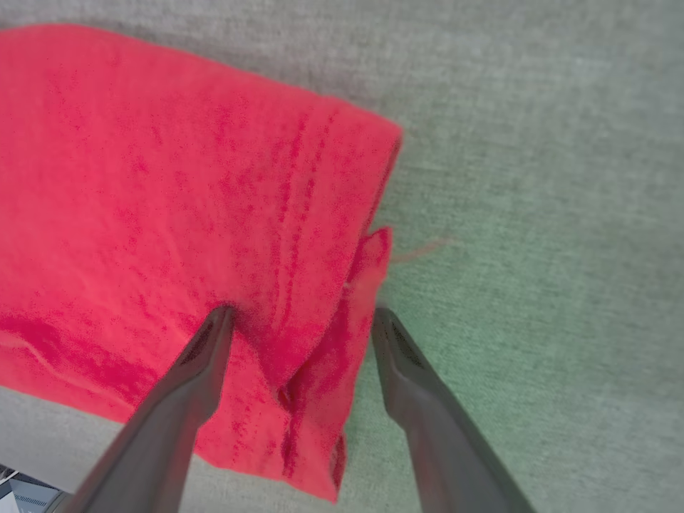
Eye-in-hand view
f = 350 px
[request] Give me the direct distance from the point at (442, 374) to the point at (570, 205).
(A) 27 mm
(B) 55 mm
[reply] (B) 55 mm
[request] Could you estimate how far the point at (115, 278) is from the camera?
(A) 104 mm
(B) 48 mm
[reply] (A) 104 mm
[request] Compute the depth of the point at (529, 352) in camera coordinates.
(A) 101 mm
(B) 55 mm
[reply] (A) 101 mm
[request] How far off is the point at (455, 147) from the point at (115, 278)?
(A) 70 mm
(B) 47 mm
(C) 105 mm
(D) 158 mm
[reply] (C) 105 mm
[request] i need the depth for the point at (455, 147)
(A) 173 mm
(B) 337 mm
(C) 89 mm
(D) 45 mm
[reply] (C) 89 mm
